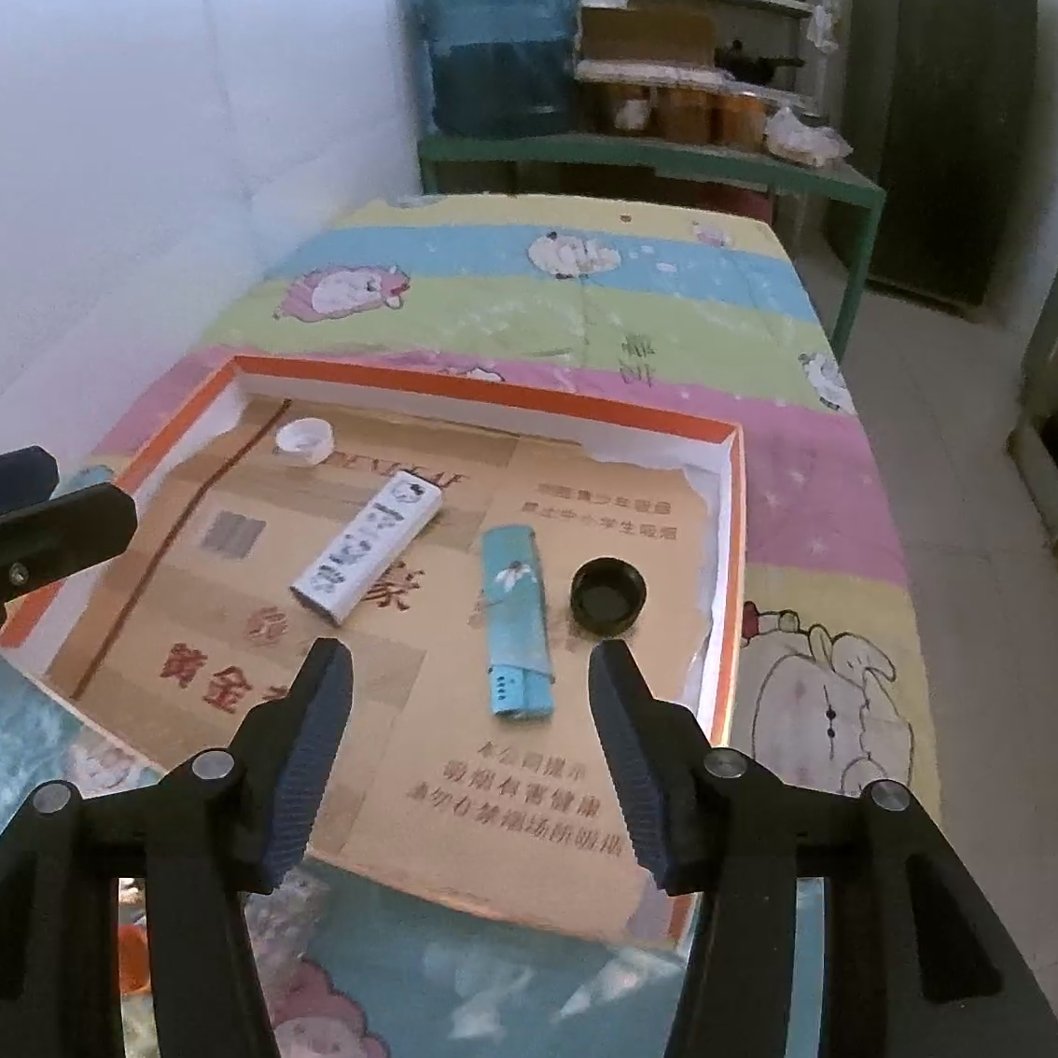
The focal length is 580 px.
<question>Counting sideways only, which of the black cap located at (609, 594) or the white cap located at (304, 440) sits farther from the left side of the frame? Return JSON.</question>
<answer>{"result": "the black cap"}</answer>
<question>Turning the picture a quarter turn counterclockwise, is the black cap located at (609, 594) then above or below the white cap located at (304, 440)? Return JSON.</question>
<answer>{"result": "above"}</answer>
